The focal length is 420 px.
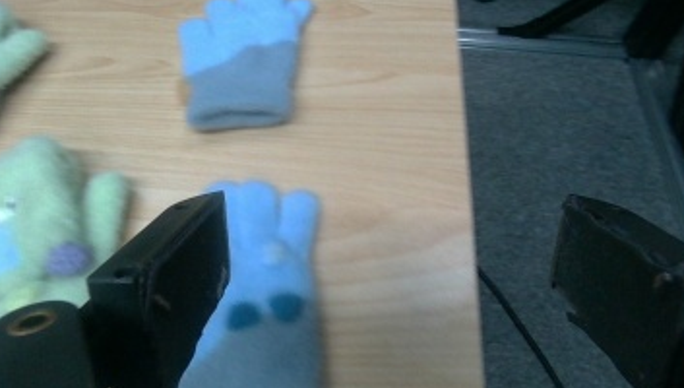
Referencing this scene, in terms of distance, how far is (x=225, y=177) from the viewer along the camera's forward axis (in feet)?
0.737

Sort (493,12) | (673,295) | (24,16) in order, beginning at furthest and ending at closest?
1. (493,12)
2. (24,16)
3. (673,295)

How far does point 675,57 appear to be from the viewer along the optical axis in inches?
45.22

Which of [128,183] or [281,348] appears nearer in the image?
[281,348]

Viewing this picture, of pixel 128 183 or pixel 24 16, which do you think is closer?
pixel 128 183

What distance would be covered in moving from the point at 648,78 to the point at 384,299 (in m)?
1.270

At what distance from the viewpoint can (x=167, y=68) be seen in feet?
0.886

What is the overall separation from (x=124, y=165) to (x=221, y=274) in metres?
0.170

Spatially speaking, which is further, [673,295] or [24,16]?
[24,16]

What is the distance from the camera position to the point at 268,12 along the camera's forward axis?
0.279 meters

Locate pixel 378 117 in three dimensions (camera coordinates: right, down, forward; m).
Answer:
(0.021, -0.044, 0.245)

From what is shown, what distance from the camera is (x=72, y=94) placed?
260mm

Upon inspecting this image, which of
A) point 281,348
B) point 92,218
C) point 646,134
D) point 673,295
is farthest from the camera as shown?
point 646,134

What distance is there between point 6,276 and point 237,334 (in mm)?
100

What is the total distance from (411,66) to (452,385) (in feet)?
0.610

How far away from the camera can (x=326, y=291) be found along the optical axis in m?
0.190

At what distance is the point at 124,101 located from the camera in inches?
10.07

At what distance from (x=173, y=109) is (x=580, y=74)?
46.19 inches

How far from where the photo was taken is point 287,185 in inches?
8.70

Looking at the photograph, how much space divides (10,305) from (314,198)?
0.439 ft

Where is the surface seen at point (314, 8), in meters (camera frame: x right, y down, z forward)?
(-0.019, -0.132, 0.301)

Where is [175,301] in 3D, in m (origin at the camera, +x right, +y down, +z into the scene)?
(-0.028, 0.018, 0.072)

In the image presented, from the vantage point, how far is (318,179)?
0.730 feet
